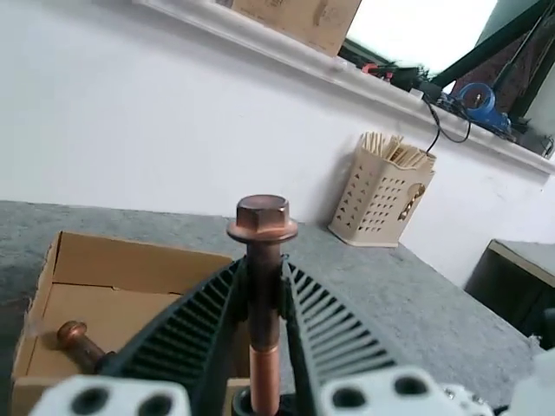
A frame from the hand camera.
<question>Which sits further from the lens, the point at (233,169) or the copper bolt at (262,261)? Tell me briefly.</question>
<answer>The point at (233,169), I'd say.</answer>
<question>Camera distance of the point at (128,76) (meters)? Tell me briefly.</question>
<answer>The point at (128,76) sits about 0.420 metres away.</answer>
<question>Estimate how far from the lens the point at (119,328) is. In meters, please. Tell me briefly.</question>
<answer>Looks like 0.311 metres.</answer>
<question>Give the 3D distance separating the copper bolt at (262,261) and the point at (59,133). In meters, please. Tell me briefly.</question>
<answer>About 0.379 metres.</answer>
